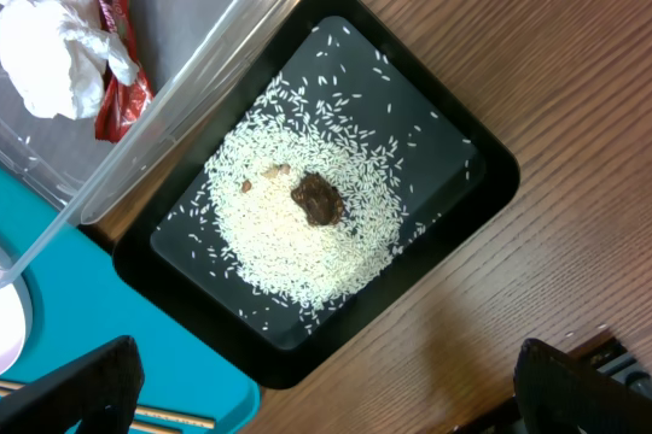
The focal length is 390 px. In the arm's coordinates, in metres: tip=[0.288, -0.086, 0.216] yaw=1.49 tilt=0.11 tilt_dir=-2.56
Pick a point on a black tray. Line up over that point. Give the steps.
Black tray: pixel (274, 353)
Spot straight below the gripper: (346, 163)
Error right in the image ~ -0.064 m
Error up in the image ~ -0.182 m
Image right, in the arm's axes = (cos(yaw), sin(yaw)) = (cos(1.49), sin(1.49)) = (0.081, 0.997)
Image up, in the arm's axes = (-sin(yaw), cos(yaw)) = (-0.997, 0.081)
Move = error right * image right + error up * image up = -0.064 * (0.081, 0.997) + (-0.182) * (-0.997, 0.081) = (0.176, -0.079) m
New position = tip + move = (0.288, -0.086) + (0.176, -0.079) = (0.464, -0.165) m
Length of the move = sqrt(0.176**2 + (-0.079)**2) = 0.193 m
Already lined up (within 0.02 m)? 0.193 >= 0.02, so no
